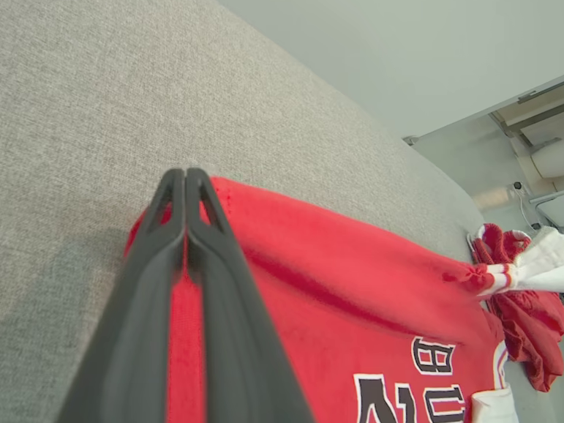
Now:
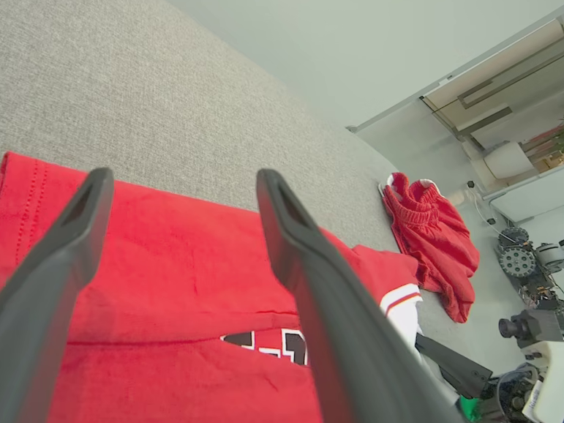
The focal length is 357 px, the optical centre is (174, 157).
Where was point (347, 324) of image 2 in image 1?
on the gripper
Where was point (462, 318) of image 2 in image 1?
[545, 388]
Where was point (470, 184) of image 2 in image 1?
[516, 185]
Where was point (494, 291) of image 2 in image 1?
hidden
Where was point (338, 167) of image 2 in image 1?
[432, 224]
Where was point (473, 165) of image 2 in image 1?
[520, 162]
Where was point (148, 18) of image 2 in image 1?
[242, 64]
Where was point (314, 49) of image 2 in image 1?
[384, 56]
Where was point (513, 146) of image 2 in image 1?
out of view
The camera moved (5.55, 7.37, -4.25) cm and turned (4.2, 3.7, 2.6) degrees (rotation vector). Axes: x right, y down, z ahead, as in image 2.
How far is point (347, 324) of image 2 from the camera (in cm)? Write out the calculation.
Same point in image 1: it moves with the camera, so can't triangulate
Depth by eye ≈ 6.1 cm
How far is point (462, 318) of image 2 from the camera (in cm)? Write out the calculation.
Same point in image 1: (545, 388)
Lens distortion: too large to triangulate
Depth by eye ≈ 43.6 cm
